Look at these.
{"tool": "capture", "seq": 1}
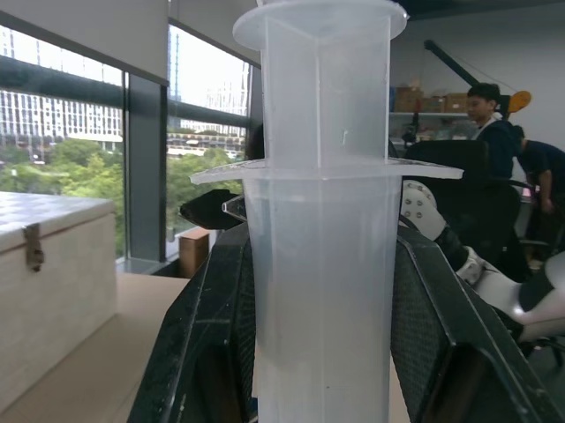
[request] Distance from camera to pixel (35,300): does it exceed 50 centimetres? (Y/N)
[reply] N
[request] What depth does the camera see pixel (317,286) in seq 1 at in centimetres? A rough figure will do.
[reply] 7
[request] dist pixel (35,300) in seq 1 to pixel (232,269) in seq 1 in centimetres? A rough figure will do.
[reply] 39
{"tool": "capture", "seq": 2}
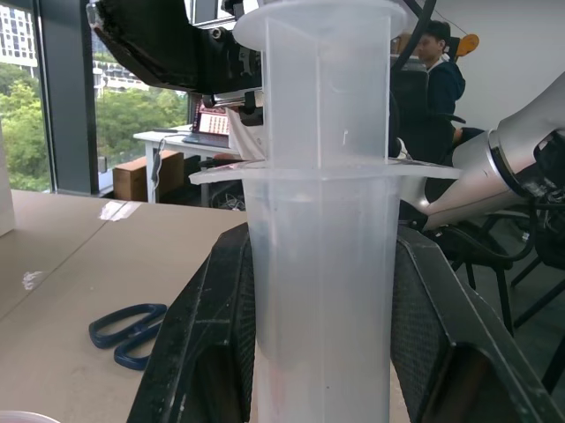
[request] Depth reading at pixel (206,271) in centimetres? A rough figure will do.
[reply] 7
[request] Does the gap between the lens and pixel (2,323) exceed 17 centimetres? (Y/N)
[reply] Y
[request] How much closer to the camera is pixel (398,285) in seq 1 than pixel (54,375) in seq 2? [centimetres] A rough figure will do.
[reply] 19
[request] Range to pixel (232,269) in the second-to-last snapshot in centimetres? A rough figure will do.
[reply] 7
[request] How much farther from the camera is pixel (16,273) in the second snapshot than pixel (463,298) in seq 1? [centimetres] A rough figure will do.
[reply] 33
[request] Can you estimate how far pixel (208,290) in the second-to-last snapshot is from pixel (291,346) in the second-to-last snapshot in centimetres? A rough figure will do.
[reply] 3
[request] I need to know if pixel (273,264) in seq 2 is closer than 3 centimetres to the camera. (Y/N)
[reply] N
